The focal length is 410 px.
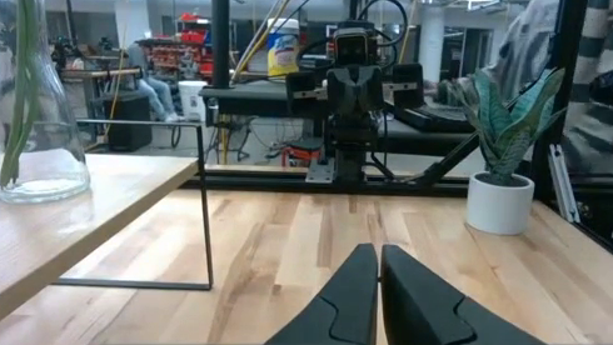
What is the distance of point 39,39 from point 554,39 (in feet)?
2.311

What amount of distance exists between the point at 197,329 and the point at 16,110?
0.746ft

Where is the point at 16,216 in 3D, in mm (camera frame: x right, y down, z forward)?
(-185, 29, 274)

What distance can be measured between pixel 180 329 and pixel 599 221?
0.797 metres

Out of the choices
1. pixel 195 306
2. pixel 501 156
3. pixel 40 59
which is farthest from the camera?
pixel 501 156

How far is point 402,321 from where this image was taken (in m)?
0.078

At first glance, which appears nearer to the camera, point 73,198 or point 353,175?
point 73,198

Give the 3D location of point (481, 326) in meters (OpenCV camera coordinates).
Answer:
(0.027, 0.024, 0.060)

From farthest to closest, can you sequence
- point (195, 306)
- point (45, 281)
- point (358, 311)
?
point (195, 306) > point (45, 281) > point (358, 311)

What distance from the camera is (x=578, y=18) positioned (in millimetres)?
627

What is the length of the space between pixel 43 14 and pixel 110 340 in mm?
262

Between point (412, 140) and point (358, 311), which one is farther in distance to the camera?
point (412, 140)

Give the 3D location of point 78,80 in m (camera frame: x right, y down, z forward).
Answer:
(-2.032, -0.818, 3.837)

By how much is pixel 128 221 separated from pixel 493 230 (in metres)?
0.495

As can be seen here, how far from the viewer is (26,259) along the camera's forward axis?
0.221 metres

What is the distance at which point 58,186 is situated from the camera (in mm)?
310

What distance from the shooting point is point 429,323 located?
0.062 metres

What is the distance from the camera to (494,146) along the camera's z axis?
60.9cm

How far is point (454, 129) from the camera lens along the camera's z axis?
76.6cm

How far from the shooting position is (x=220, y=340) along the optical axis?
0.360m

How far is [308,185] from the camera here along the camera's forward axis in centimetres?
75.8

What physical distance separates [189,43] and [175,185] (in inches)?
163.18
